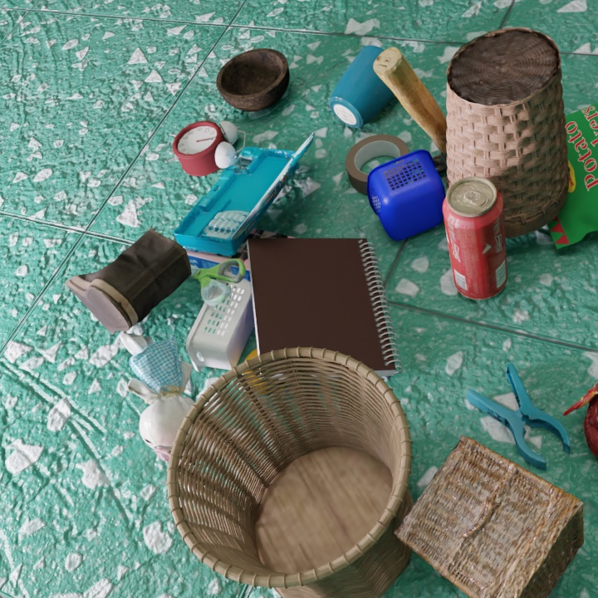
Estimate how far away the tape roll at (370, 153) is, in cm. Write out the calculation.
Edges: (352, 186), (400, 138)
Actual size ≈ 9.8 cm
Size in the image = √((400 − 352)² + (186 − 138)²) = 68 px
Focal length ≈ 760 px
Depth = focal length × actual size ÷ size in the image = 760 × 9.8 ÷ 68 = 109.5 cm
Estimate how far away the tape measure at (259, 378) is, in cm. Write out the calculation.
Edges: (247, 355), (267, 392)
Actual size ≈ 5.4 cm
Size in the image = √((267 − 247)² + (392 − 355)²) = 42 px
Depth = focal length × actual size ÷ size in the image = 760 × 5.4 ÷ 42 = 97.7 cm
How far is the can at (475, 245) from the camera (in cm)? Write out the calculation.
Edges: (470, 177), (479, 299)
Actual size ≈ 14.4 cm
Size in the image = √((479 − 470)² + (299 − 177)²) = 122 px
Depth = focal length × actual size ÷ size in the image = 760 × 14.4 ÷ 122 = 89.7 cm
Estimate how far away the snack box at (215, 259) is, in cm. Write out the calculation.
Edges: (191, 267), (293, 237)
Actual size ≈ 14.7 cm
Size in the image = √((293 − 191)² + (267 − 237)²) = 106 px
Depth = focal length × actual size ÷ size in the image = 760 × 14.7 ÷ 106 = 105.4 cm
